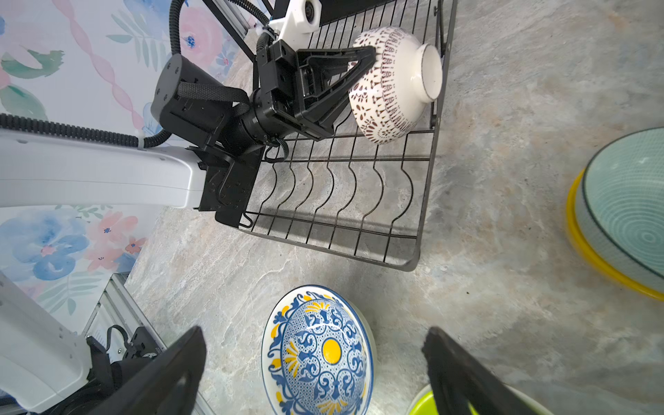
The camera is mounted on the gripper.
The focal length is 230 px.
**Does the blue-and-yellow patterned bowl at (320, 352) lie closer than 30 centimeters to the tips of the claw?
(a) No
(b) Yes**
(b)

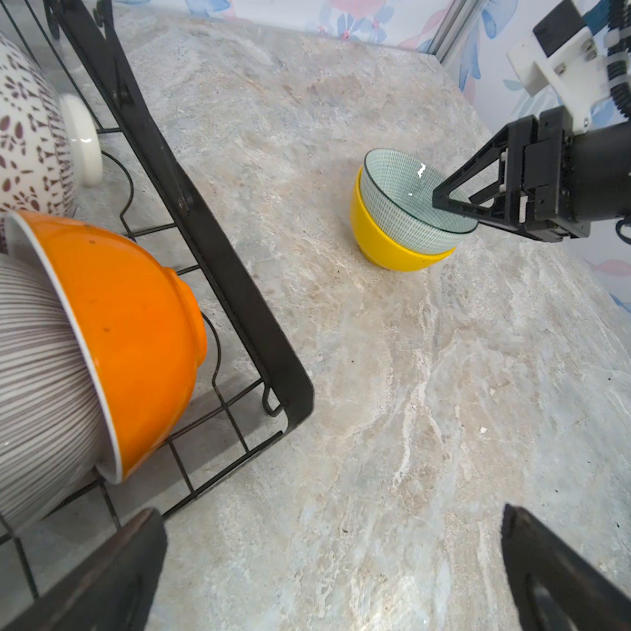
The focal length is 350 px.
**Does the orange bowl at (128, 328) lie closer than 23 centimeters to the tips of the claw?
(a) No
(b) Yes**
(b)

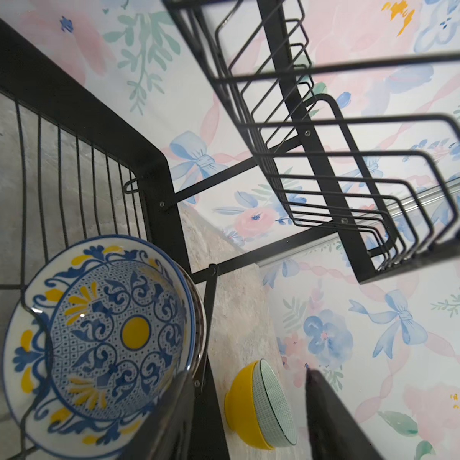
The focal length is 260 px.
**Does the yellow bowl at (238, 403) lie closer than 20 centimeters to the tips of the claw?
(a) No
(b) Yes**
(a)

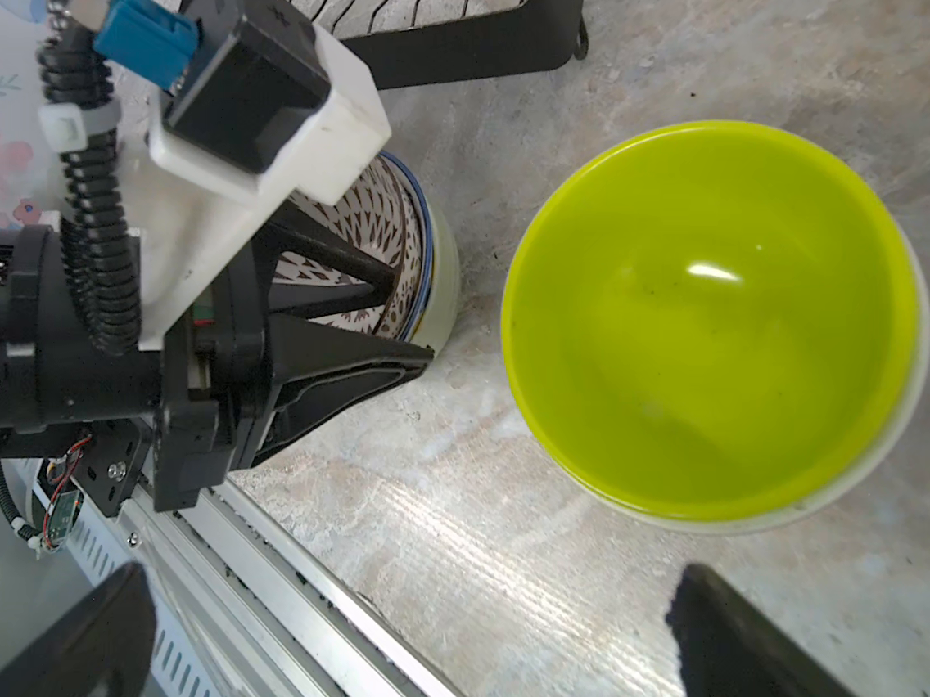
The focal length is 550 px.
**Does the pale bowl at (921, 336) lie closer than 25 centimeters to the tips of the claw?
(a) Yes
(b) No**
(a)

